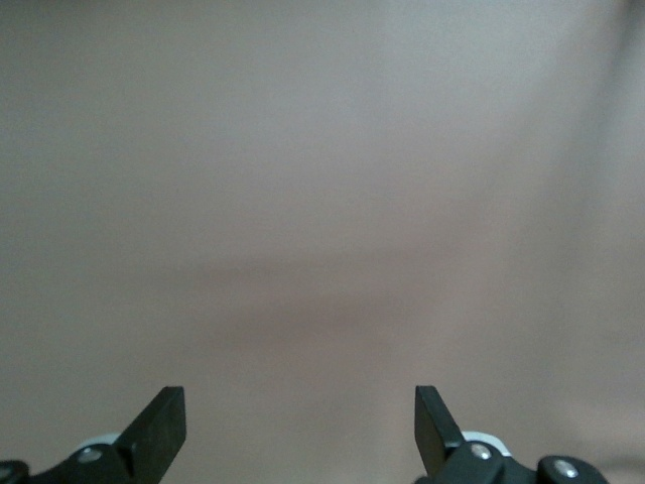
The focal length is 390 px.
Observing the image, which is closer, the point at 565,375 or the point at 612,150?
the point at 612,150

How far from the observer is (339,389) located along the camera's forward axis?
65.8cm

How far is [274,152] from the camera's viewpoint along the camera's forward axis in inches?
22.81

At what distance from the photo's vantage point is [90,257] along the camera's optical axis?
1.933ft

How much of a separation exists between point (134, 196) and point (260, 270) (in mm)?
217

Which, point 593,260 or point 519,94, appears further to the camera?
point 593,260

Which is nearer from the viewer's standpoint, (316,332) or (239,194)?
(239,194)

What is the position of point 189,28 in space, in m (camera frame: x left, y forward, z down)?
(0.189, 0.540, -0.303)

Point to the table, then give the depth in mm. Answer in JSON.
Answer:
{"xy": [300, 413], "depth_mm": 661}

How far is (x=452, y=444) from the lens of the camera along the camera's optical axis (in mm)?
113

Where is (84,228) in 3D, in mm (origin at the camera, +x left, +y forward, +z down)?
(362, 581, -27)

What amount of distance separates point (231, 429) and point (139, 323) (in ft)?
0.771

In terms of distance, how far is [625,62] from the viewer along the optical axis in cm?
58.8

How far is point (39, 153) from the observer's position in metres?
0.557

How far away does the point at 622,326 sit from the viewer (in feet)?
2.203

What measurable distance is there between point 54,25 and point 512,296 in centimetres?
79.0

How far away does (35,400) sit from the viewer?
24.62 inches

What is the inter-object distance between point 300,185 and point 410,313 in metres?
0.273
